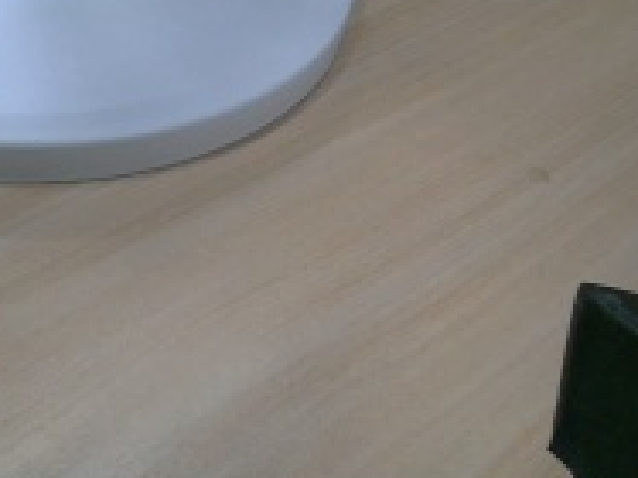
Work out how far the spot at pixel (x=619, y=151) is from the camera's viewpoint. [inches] It's 9.3 in away.
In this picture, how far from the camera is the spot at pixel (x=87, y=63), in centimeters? The depth is 17.7 cm.
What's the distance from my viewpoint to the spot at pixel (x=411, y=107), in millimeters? Somewhere near 220 mm.
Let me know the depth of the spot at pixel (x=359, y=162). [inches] Roughly 7.8 in from the viewpoint.
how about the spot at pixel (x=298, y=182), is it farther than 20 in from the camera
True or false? false
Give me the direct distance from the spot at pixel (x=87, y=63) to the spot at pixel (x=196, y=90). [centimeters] 2.8 cm or so.
